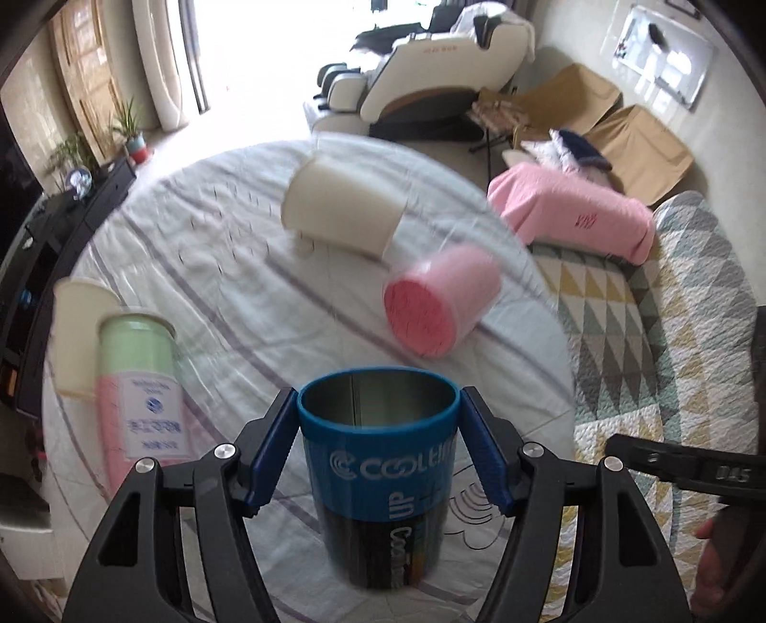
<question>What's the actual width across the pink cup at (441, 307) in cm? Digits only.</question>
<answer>6</answer>
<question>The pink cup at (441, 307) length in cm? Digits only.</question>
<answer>9</answer>
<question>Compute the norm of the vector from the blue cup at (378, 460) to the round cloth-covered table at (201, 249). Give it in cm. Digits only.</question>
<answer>25</answer>
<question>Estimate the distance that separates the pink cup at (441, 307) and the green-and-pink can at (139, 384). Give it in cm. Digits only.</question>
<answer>19</answer>
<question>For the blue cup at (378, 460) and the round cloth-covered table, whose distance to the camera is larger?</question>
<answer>round cloth-covered table</answer>
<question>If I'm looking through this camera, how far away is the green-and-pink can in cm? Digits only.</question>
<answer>13</answer>
